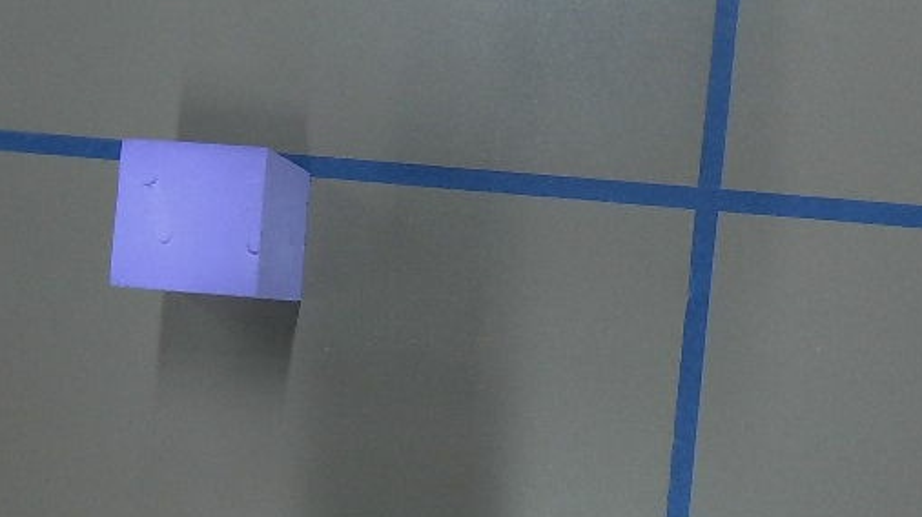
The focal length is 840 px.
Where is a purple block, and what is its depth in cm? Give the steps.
Position in the image: (210, 217)
Opposite edges: (117, 211), (304, 226)
Apparent size = √((304 - 117)² + (226 - 211)²) = 188 px
Physical size ≈ 7.9 cm
Depth = focal length · physical size / apparent size = 840 · 7.9 / 188 = 35.3 cm
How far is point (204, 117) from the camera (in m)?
0.40
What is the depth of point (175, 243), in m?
0.34
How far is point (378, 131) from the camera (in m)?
0.39
